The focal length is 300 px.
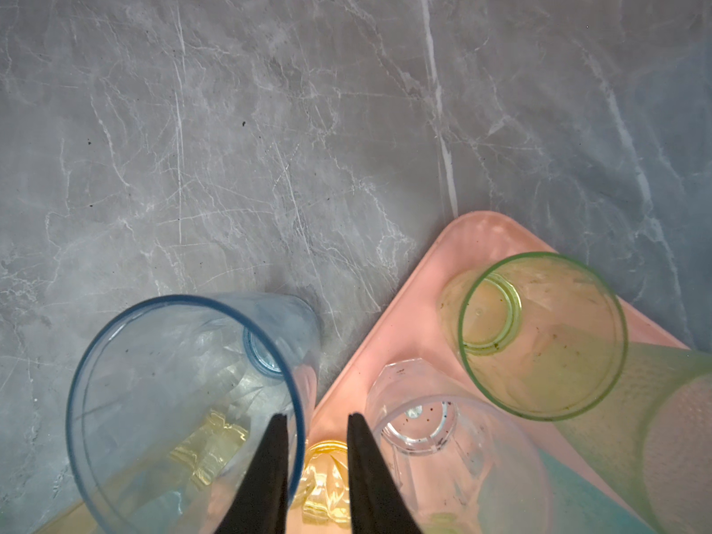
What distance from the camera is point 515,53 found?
23.3 cm

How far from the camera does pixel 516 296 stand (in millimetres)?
221

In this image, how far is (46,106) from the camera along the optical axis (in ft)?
0.764

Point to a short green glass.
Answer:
(539, 333)

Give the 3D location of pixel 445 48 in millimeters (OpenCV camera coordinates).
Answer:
(67, -154, 233)

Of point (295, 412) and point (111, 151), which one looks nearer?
point (295, 412)

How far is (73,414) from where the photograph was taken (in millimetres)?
92

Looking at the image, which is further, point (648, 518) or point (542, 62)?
point (542, 62)

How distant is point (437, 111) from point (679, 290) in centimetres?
20.2

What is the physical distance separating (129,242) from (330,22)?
0.235 meters

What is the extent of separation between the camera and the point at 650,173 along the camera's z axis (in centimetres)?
23.3

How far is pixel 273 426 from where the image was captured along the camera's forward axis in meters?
0.086

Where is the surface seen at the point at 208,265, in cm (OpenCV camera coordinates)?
(-12.0, -0.1, 23.2)

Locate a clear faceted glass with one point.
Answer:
[436, 443]

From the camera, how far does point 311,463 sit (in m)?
0.225

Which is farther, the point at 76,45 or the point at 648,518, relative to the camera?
the point at 76,45

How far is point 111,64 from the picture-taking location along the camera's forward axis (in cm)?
23.3

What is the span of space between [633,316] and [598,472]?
11.9 centimetres

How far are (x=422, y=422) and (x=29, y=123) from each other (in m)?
0.406
